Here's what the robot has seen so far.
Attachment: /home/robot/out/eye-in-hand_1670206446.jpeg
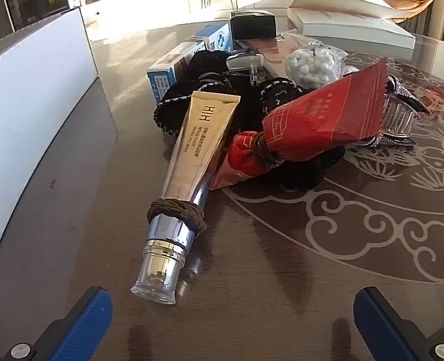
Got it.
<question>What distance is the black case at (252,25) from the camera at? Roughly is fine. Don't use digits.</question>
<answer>three hundred twenty-four millimetres</answer>
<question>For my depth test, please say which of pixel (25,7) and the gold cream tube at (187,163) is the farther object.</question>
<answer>pixel (25,7)</answer>
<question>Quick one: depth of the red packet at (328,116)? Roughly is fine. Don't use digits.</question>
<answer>one hundred three millimetres</answer>
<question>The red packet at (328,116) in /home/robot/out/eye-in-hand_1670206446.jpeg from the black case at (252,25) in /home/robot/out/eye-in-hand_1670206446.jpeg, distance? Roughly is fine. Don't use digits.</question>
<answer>two hundred eighty millimetres</answer>
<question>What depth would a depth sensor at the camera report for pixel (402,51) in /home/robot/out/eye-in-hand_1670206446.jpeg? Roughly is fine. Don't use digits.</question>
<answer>three hundred fifty-eight millimetres</answer>
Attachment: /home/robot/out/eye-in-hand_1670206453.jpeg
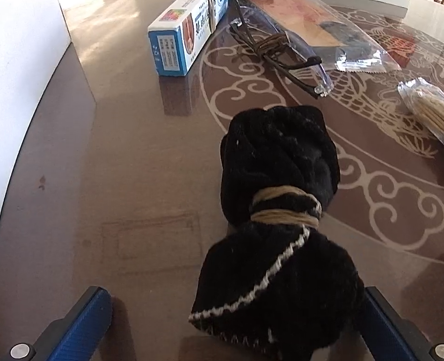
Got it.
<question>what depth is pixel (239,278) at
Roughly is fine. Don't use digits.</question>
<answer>eighty-two millimetres</answer>
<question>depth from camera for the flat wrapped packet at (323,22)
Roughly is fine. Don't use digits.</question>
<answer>two hundred twenty-five millimetres</answer>
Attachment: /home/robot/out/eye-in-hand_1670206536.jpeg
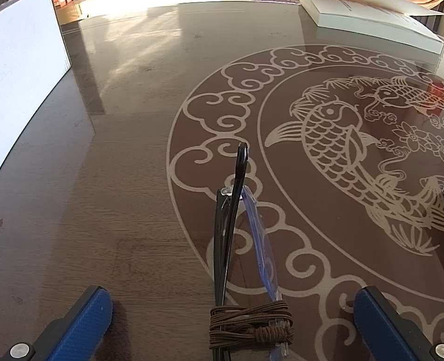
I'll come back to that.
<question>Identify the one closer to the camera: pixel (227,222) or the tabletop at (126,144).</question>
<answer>pixel (227,222)</answer>
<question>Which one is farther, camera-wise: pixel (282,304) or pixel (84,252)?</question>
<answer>pixel (84,252)</answer>
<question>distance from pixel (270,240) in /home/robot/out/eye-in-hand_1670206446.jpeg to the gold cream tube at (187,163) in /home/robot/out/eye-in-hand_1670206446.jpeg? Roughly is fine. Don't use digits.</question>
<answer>fifty-eight millimetres</answer>
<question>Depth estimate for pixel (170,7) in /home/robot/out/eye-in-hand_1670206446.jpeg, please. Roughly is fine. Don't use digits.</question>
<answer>two thousand three hundred thirteen millimetres</answer>
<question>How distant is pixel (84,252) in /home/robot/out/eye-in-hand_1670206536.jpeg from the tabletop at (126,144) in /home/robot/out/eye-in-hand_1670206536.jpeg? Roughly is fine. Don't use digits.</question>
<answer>seventy-five millimetres</answer>
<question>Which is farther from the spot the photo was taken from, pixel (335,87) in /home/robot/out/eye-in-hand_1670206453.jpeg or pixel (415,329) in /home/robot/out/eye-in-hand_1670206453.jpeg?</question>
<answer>pixel (335,87) in /home/robot/out/eye-in-hand_1670206453.jpeg</answer>
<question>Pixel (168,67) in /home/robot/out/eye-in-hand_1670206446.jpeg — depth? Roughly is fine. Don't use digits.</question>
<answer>two hundred fourteen millimetres</answer>
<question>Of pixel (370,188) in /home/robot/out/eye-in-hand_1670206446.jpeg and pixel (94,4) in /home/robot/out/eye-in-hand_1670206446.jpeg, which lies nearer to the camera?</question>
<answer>pixel (370,188) in /home/robot/out/eye-in-hand_1670206446.jpeg</answer>
